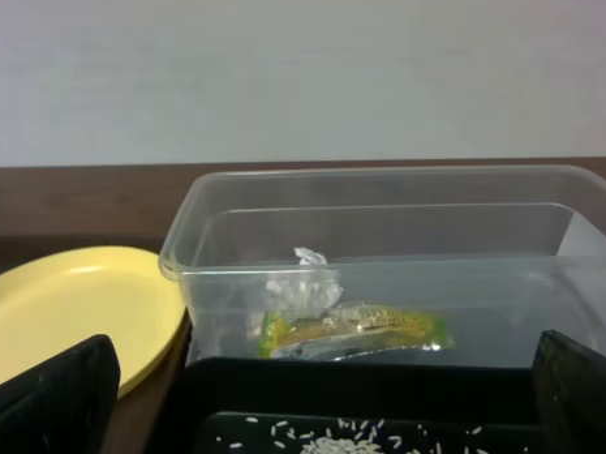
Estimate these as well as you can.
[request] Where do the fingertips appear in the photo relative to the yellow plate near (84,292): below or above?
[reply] below
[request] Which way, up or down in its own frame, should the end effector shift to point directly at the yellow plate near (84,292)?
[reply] down
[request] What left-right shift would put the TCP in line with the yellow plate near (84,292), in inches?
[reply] left: 8.1
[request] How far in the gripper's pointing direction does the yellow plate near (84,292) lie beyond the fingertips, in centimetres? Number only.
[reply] 23.3
